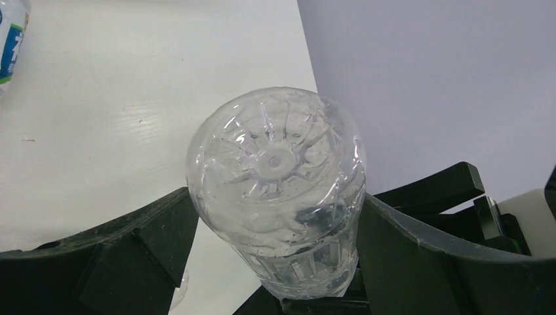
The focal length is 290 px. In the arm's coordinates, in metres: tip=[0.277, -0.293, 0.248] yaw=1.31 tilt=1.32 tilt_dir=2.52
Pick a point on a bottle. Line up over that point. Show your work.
Bottle: pixel (275, 162)
Going straight down, the gripper lands at: (90, 209)
Error right in the image ≈ -0.024 m, ignoring height (the point only appears right of the landing spot because of the viewpoint)
Error up in the image ≈ 0.009 m
Image right, in the arm's axes = (cos(yaw), sin(yaw)) = (cos(1.31), sin(1.31)) = (0.258, 0.966)
Image up, in the arm's axes = (-sin(yaw), cos(yaw)) = (-0.966, 0.258)
Move = error right × image right + error up × image up = -0.024 × (0.258, 0.966) + 0.009 × (-0.966, 0.258) = (-0.015, -0.021) m
Target = tip + move = (0.277, -0.293) + (-0.015, -0.021) = (0.262, -0.314) m
Length of the move = √((-0.015)² + (-0.021)²) = 0.026 m
Lined up to begin with (within 0.02 m)? 0.026 ≥ 0.02, so no
